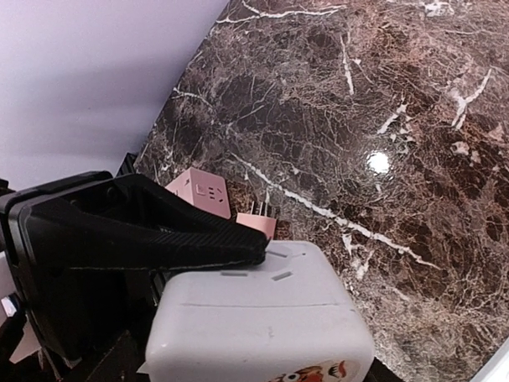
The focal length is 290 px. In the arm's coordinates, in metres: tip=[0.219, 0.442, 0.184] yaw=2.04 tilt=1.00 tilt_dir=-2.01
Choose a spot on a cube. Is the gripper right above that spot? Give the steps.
Cube: at (257, 328)
Going straight down, the gripper lands at: (377, 303)
Offset right in the picture ≈ 0.031 m (as if seen from straight overhead; perspective puts the point's pixel left of the landing spot)
Offset up in the picture ≈ 0.013 m (as if seen from straight overhead; perspective puts the point's pixel below the landing spot)
Picture right, in the arm's axes = (cos(yaw), sin(yaw)) = (cos(2.04), sin(2.04)) = (-0.452, 0.892)
Picture up, in the arm's axes = (-sin(yaw), cos(yaw)) = (-0.892, -0.452)
Move = offset right × picture right + offset up × picture up = 0.031 × (-0.452, 0.892) + 0.013 × (-0.892, -0.452) = (-0.026, 0.022) m
New position = tip + move = (0.219, 0.442) + (-0.026, 0.022) = (0.193, 0.464) m
Distance to move = √((-0.026)² + 0.022²) = 0.034 m
Lined up (within 0.02 m)? 0.034 ≥ 0.02, so no
